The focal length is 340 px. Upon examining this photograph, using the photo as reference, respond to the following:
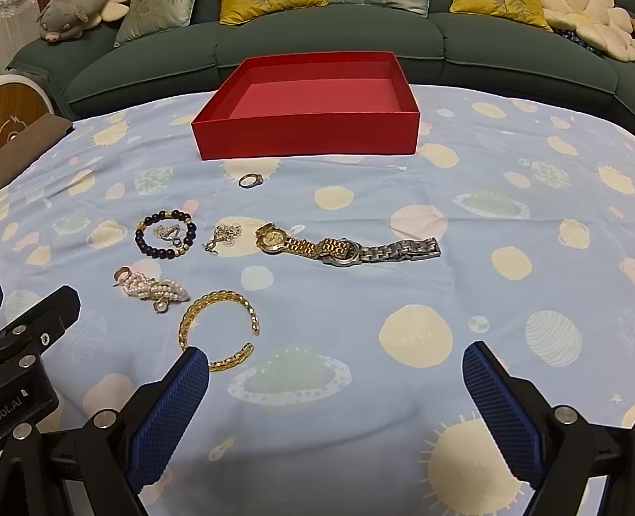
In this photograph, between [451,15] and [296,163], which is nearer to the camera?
[296,163]

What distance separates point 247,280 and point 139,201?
17.5cm

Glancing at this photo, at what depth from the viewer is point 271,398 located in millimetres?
186

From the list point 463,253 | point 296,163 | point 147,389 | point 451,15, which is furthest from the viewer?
point 451,15

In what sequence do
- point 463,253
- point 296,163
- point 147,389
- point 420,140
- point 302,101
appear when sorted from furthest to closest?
point 302,101 → point 420,140 → point 296,163 → point 463,253 → point 147,389

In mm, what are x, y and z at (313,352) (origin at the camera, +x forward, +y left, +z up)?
(203, 3, -58)

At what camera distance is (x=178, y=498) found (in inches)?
5.68

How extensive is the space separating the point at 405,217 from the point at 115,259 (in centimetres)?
26.1

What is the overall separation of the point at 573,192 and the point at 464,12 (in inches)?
44.48

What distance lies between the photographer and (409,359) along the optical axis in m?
0.19

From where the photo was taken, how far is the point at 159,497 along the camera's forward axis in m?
0.14

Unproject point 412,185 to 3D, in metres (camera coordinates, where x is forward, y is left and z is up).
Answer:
(0.299, -0.087, 0.067)

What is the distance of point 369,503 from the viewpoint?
141 millimetres

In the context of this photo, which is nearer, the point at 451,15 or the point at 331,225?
the point at 331,225

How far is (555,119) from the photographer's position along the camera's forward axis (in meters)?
0.39

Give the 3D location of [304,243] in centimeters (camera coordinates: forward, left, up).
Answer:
(26.2, 1.0, 1.1)

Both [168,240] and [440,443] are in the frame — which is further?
[168,240]

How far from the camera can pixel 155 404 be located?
0.08 meters

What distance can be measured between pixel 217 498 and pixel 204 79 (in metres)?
1.10

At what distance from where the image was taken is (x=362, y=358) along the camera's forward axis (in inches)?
7.78

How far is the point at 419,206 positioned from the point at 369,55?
32.1 centimetres

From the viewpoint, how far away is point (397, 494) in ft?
0.47

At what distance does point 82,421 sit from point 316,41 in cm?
101.8
